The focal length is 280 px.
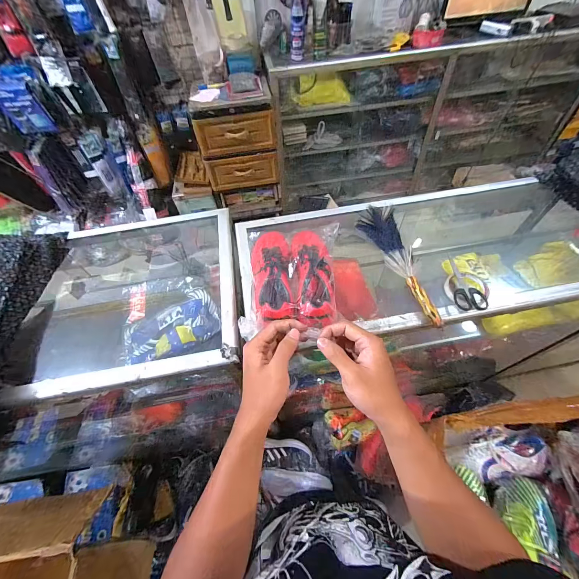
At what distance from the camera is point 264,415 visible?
337 mm

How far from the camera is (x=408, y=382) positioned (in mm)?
1225

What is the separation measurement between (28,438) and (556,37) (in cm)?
300.8

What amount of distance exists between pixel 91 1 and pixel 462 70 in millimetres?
1930

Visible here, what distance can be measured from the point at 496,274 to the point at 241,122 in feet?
4.367

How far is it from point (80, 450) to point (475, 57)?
107.59 inches

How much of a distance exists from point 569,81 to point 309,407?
249.9cm

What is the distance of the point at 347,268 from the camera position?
84.9 cm

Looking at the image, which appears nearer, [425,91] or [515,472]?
[515,472]

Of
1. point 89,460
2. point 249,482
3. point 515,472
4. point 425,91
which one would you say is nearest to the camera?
point 249,482

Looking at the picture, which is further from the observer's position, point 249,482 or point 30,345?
point 30,345

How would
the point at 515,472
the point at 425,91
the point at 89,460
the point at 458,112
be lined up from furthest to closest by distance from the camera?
the point at 458,112 → the point at 425,91 → the point at 89,460 → the point at 515,472

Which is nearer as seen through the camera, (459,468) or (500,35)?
(459,468)

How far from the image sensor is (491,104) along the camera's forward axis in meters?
1.734

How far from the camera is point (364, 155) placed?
1.858 meters

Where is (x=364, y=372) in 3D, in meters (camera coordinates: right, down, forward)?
(0.091, 0.100, 0.338)

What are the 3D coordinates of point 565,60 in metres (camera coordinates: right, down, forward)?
(1.648, -1.365, 1.672)

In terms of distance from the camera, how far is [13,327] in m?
0.547

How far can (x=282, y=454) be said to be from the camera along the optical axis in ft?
3.551

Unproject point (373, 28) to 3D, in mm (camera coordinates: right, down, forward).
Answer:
(474, -1468, 1574)

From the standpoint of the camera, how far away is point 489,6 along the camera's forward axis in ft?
4.803

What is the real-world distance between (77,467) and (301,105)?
6.562ft

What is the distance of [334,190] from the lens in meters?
2.002
